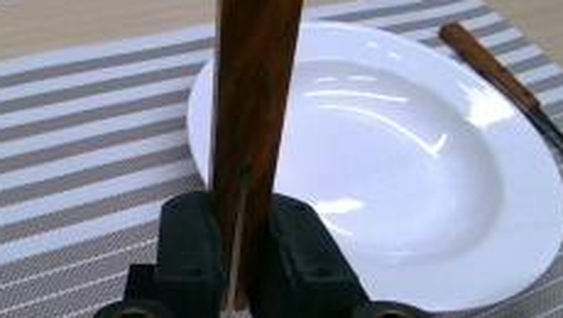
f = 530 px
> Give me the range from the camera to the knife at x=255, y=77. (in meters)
Approximately 0.079 meters.
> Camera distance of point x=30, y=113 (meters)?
Approximately 0.305 meters.
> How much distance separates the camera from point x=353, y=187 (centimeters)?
Approximately 31.9 centimeters.
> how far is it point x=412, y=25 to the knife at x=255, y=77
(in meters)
Approximately 0.408 meters.
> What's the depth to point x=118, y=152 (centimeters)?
Approximately 30.2 centimeters.
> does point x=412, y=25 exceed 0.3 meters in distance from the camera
Yes.
